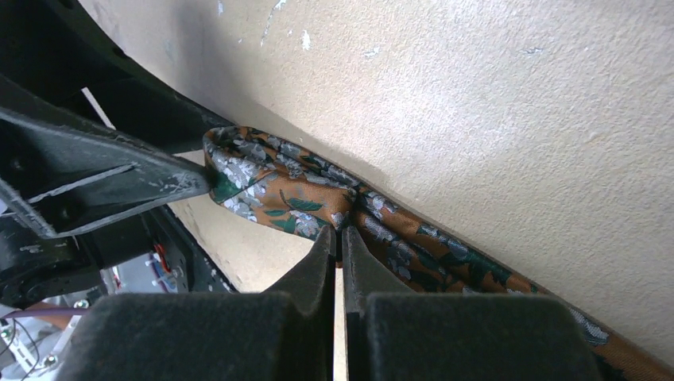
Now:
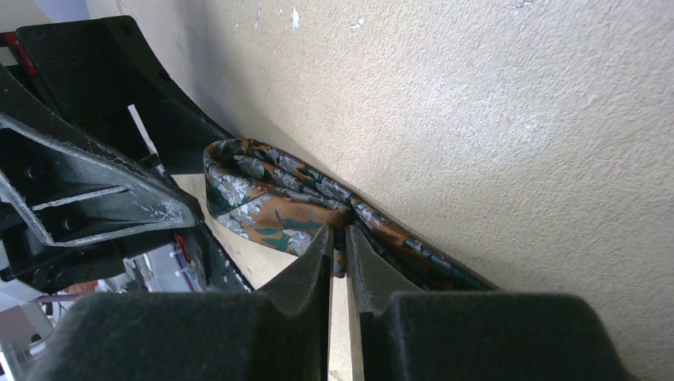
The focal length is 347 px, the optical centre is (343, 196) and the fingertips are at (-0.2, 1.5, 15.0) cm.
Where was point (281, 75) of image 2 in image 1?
[287, 92]
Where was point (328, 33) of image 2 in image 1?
[341, 58]
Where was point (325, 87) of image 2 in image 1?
[335, 107]
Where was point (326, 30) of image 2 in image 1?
[339, 55]
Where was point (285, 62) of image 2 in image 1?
[292, 80]
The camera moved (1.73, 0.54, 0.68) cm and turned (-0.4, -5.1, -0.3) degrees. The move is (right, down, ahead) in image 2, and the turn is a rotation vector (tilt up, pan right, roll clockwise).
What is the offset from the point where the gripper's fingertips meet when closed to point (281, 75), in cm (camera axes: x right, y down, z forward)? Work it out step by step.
Same point in image 1: (287, 92)
Lens distortion: small
Corrected for the turn = (287, 92) rotated by (0.4, 5.1, 0.3) degrees = (319, 90)
Parallax in x = 319 - 281 = 38 px
Pixels from centre = 319 - 343 = -24 px
Depth = (focal length · move right - pixels from centre · move ahead) / parallax = (347 · 1.73 - (-24) · 0.68) / 38 = (600.31 - (-16.32)) / 38 = 616.63 / 38 = 16.2 cm
Right of the camera = (x - centre x) · depth / focal length = (281 - 343) · 16.2 / 347 = -2.9 cm
Down from the camera = (y - centre y) · depth / focal length = (75 - 196) · 16.2 / 347 = -5.6 cm
Offset = (right, down, depth) - fingertips = (-2.9, -5.6, 16.2) - (-0.2, 1.5, 15.0) = (-2.7, -7.1, 1.2) cm
Between the fingers? no
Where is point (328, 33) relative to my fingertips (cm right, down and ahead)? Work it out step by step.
Same point in image 1: (341, 58)
Lens distortion: small
Corrected for the turn = (341, 58) rotated by (0.4, 5.1, 0.3) degrees = (373, 55)
Parallax in x = 373 - 328 = 45 px
Pixels from centre = 373 - 343 = 30 px
Depth = (focal length · move right - pixels from centre · move ahead) / parallax = (347 · 1.73 - 30 · 0.68) / 45 = (600.31 - 20.4) / 45 = 579.91 / 45 = 12.9 cm
Right of the camera = (x - centre x) · depth / focal length = (328 - 343) · 12.9 / 347 = -0.6 cm
Down from the camera = (y - centre y) · depth / focal length = (33 - 196) · 12.9 / 347 = -6.1 cm
Offset = (right, down, depth) - fingertips = (-0.6, -6.1, 12.9) - (-0.2, 1.5, 15.0) = (-0.4, -7.6, -2.1) cm
Between the fingers? no
